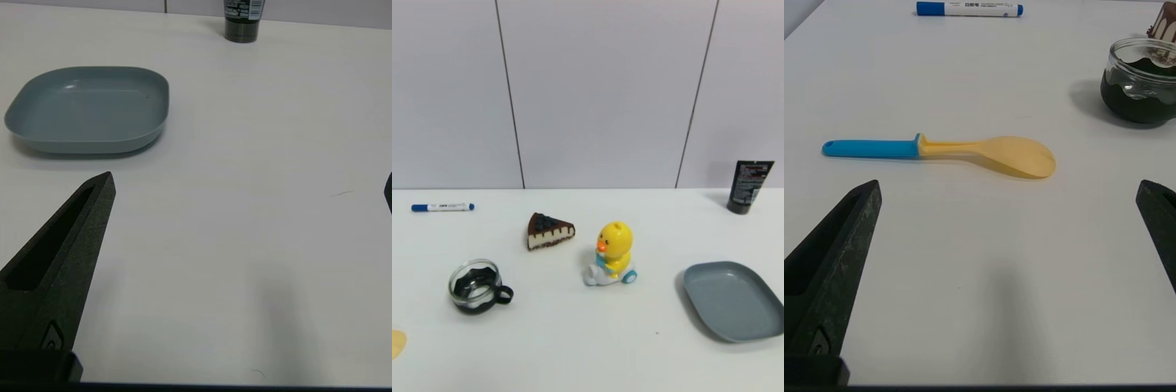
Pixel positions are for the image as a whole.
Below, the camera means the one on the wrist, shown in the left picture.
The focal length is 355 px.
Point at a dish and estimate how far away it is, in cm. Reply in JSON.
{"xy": [90, 109], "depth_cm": 33.7}
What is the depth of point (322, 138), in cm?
32.8
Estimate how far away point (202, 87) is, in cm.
38.9
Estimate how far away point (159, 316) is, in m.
0.19
